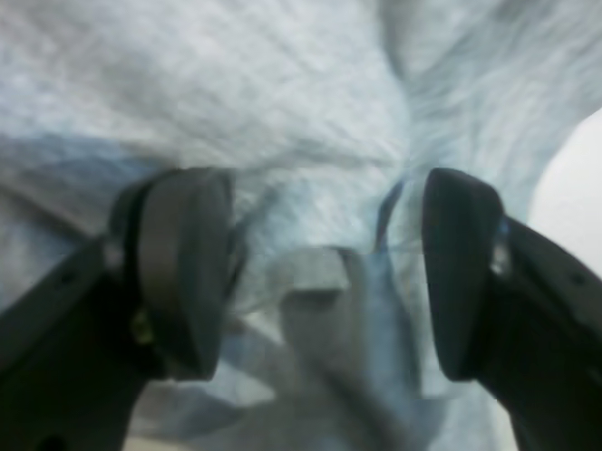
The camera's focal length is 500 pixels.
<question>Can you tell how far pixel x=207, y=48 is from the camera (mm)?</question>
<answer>Approximately 100 mm</answer>
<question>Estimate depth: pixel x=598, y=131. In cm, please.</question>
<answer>Approximately 15.6 cm</answer>
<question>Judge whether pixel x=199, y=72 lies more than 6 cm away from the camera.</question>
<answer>Yes</answer>
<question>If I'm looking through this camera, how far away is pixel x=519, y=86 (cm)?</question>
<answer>Approximately 12.9 cm</answer>
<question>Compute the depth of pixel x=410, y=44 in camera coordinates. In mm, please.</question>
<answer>Approximately 113 mm</answer>
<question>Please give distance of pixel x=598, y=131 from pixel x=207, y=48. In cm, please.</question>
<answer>Approximately 13.0 cm</answer>
